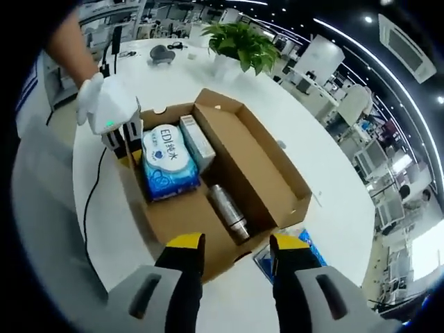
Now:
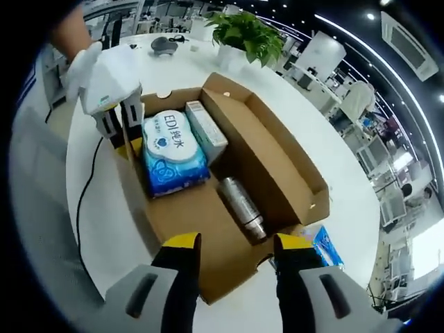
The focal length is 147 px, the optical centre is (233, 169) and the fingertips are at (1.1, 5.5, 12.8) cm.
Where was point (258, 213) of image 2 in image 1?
[242, 216]
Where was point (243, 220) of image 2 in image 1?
[229, 222]
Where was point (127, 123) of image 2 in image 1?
[129, 138]
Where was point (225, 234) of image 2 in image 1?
[214, 234]
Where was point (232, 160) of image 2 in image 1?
[219, 169]
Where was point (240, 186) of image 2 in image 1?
[226, 193]
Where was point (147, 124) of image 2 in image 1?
[145, 138]
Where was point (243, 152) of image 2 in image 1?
[229, 162]
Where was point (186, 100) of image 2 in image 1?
[180, 115]
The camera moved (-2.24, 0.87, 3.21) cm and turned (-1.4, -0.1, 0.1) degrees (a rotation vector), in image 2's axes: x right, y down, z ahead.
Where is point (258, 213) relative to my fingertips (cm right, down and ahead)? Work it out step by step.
Match in image 1: (242, 216)
Lens distortion: small
With the camera's turn undone = (242, 216) rotated by (1.4, 0.1, -0.1) degrees = (242, 212)
Parallax in x = 242 - 258 = -16 px
Pixels from centre = 242 - 233 = 9 px
Depth = (focal length * move right - pixels from centre * move ahead) / parallax = (147 * (-2.24) - 9 * 3.21) / (-16) = (-329.28 - 28.89) / (-16) = -358.17 / (-16) = 22.4 cm
Right of the camera ~ 4.0 cm
Down from the camera ~ 7.0 cm
From the fingertips = (right, down, depth) - fingertips = (4.0, 7.0, 22.4) - (1.1, 5.5, 12.8) = (2.9, 1.5, 9.6) cm
Would closing now pinch that exact spot? no
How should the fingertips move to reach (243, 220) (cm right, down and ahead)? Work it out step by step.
Match in image 1: (229, 222)
Lens distortion: small
With the camera's turn undone = (229, 222) rotated by (1.4, 0.1, -0.1) degrees = (229, 218)
Parallax in x = 229 - 243 = -14 px
Pixels from centre = 229 - 233 = -4 px
Depth = (focal length * move right - pixels from centre * move ahead) / parallax = (147 * (-2.24) - (-4) * 3.21) / (-14) = (-329.28 - (-12.84)) / (-14) = -316.44 / (-14) = 22.6 cm
Right of the camera ~ 1.6 cm
Down from the camera ~ 8.3 cm
From the fingertips = (right, down, depth) - fingertips = (1.6, 8.3, 22.6) - (1.1, 5.5, 12.8) = (0.5, 2.8, 9.8) cm
Would closing now pinch that exact spot? no
